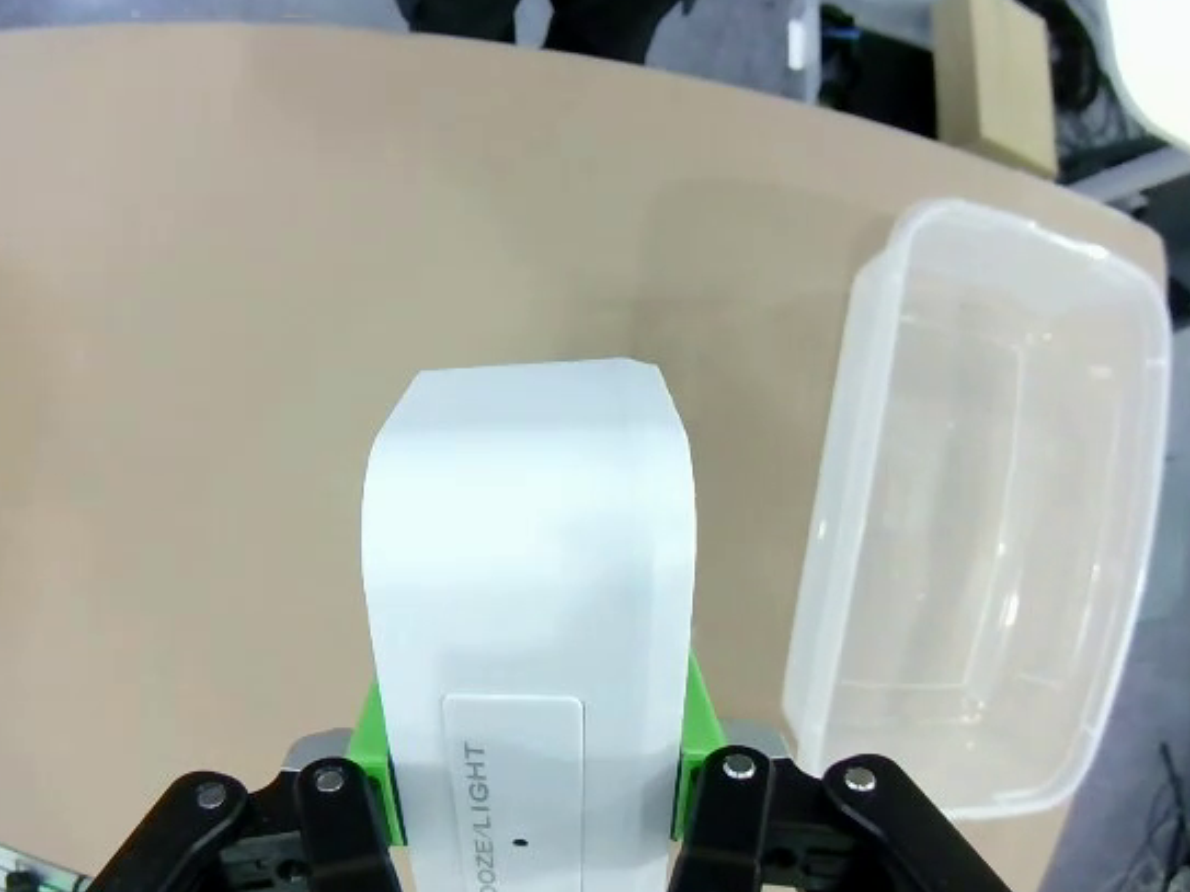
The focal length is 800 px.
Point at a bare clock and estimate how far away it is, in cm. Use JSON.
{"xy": [529, 638], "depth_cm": 10.5}
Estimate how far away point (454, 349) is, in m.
0.46
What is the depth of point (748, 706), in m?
0.47
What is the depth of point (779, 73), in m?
1.35
